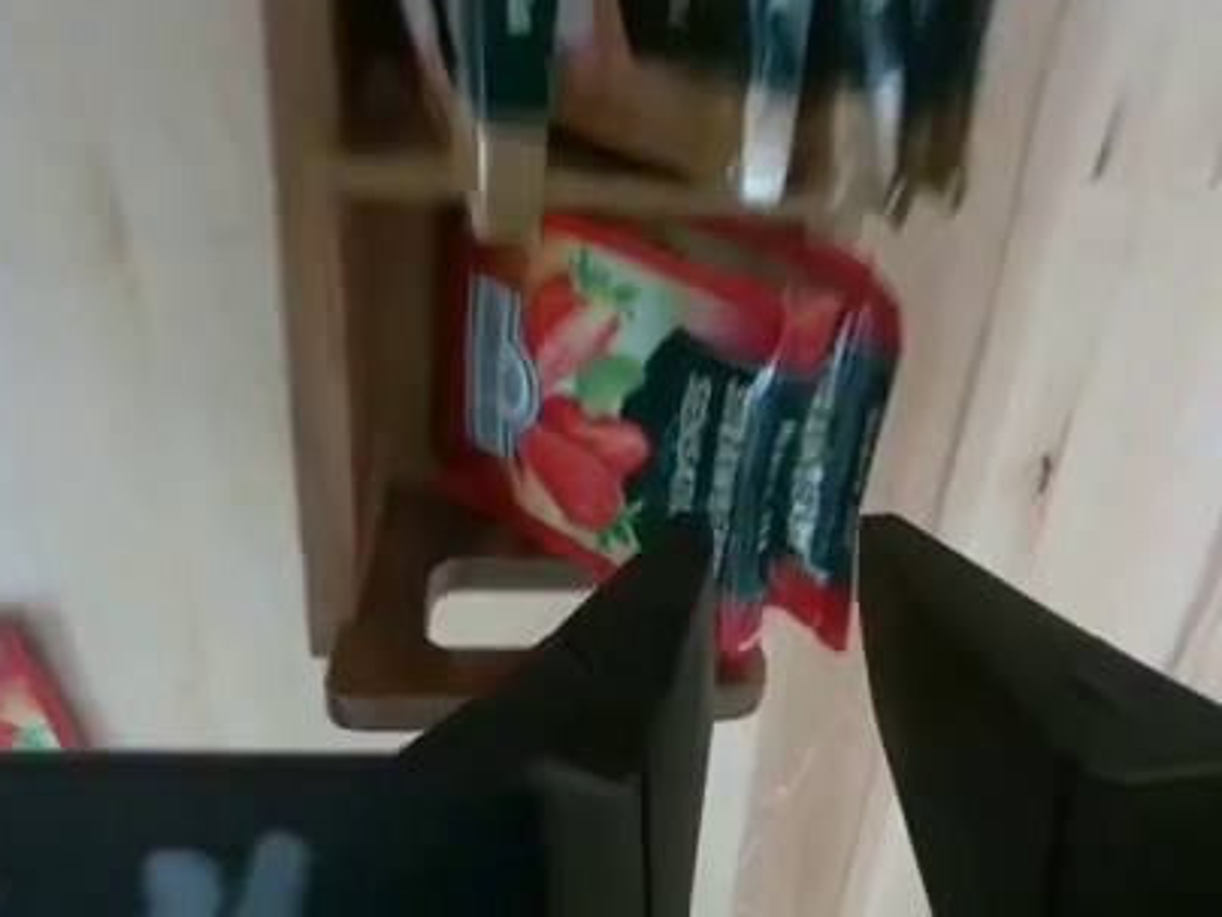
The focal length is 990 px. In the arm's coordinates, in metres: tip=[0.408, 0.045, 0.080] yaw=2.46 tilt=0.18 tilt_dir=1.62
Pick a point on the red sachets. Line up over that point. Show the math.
Red sachets: at (627, 404)
Going straight down, the gripper lands at: (742, 402)
Gap right in the image ~ -0.016 m
Gap up in the image ~ -0.005 m
Image right, in the arm's axes = (cos(yaw), sin(yaw)) = (cos(2.46), sin(2.46)) = (-0.777, 0.630)
Image up, in the arm's axes = (-sin(yaw), cos(yaw)) = (-0.630, -0.777)
Move = gap right * image right + gap up * image up = -0.016 * (-0.777, 0.630) + (-0.005) * (-0.630, -0.777) = (0.016, -0.006) m
Goal = tip + move = (0.408, 0.045) + (0.016, -0.006) = (0.424, 0.039) m
Distance to move = sqrt(0.016**2 + (-0.006)**2) = 0.017 m
Lined up already (within 0.02 m)? 0.017 < 0.02, so yes
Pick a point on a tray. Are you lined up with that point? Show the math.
Tray: at (376, 661)
Going straight down, the gripper lands at: (742, 402)
Gap right in the image ~ -0.057 m
Gap up in the image ~ -0.042 m
Image right, in the arm's axes = (cos(yaw), sin(yaw)) = (cos(2.46), sin(2.46)) = (-0.777, 0.630)
Image up, in the arm's axes = (-sin(yaw), cos(yaw)) = (-0.630, -0.777)
Move = gap right * image right + gap up * image up = -0.057 * (-0.777, 0.630) + (-0.042) * (-0.630, -0.777) = (0.071, -0.003) m
Goal = tip + move = (0.408, 0.045) + (0.071, -0.003) = (0.479, 0.042) m
Distance to move = sqrt(0.071**2 + (-0.003)**2) = 0.071 m
Lined up (within 0.02 m)? 0.071 >= 0.02, so no
